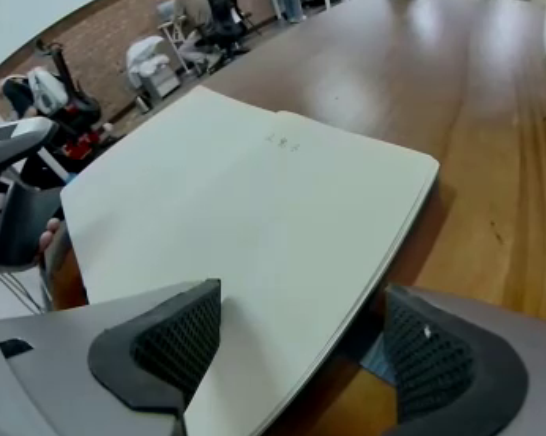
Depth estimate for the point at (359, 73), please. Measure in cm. 22 cm
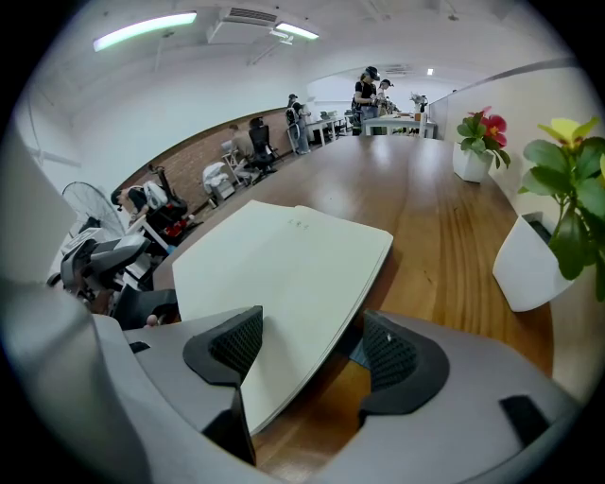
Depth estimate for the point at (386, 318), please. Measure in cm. 7 cm
